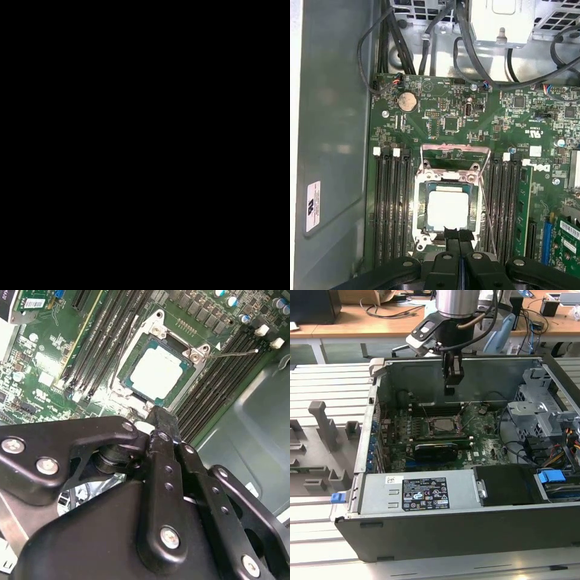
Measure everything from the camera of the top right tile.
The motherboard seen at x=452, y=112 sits 26.6 centimetres from the camera.
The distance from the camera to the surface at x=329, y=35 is 16.6 centimetres.
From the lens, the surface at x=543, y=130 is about 26.5 centimetres away.
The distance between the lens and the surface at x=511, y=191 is 26.4 centimetres.
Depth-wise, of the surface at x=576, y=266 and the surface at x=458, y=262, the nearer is the surface at x=458, y=262.
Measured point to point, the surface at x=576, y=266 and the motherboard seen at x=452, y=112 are 19.2 centimetres apart.
